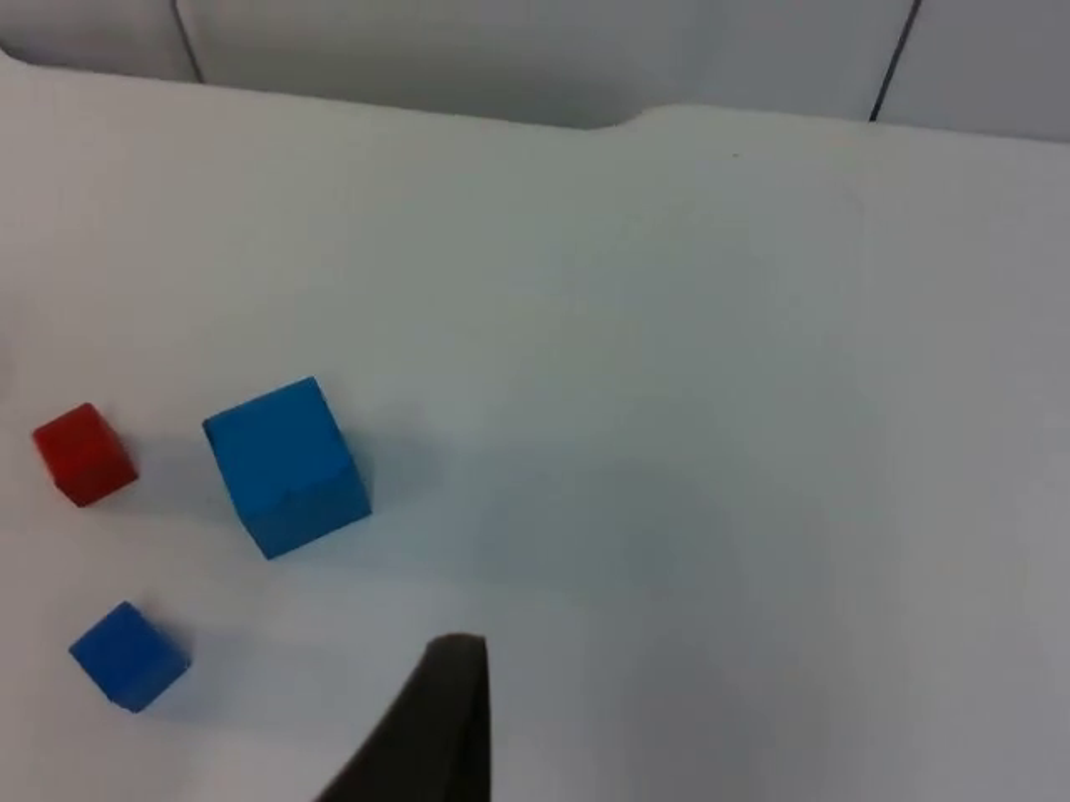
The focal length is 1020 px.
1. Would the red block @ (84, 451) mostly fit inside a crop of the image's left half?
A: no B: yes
B
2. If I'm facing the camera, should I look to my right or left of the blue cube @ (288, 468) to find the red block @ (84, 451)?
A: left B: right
B
